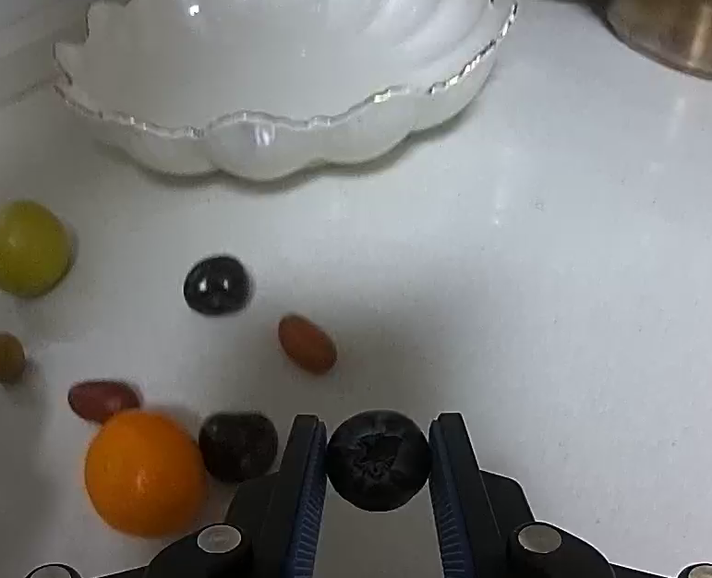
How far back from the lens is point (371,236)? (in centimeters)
Roughly 27.3 cm.
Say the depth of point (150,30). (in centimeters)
Roughly 36.5 cm.
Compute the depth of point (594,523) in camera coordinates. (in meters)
0.178 m.
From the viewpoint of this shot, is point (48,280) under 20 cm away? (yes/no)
no
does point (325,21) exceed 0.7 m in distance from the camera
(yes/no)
no
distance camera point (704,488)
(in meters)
Depth: 0.179 m.
